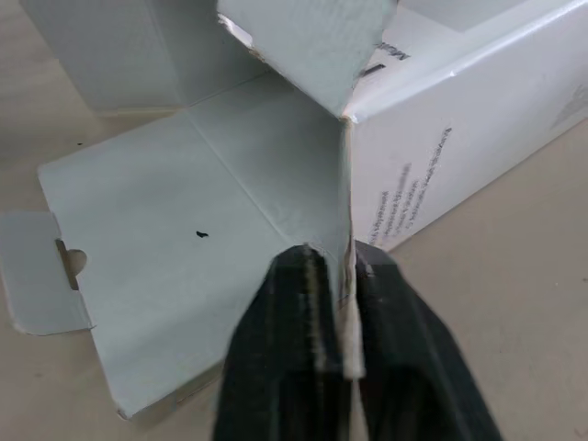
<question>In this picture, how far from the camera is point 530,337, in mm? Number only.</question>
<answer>125</answer>
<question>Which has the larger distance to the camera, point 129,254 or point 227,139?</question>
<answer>point 227,139</answer>
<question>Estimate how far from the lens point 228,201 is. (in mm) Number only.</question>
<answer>172</answer>
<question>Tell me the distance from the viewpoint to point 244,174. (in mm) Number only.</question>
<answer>182</answer>
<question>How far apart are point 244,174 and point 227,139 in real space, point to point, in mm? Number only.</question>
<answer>29</answer>
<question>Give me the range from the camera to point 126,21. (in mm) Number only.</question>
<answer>174</answer>
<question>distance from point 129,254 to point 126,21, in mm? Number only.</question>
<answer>113</answer>
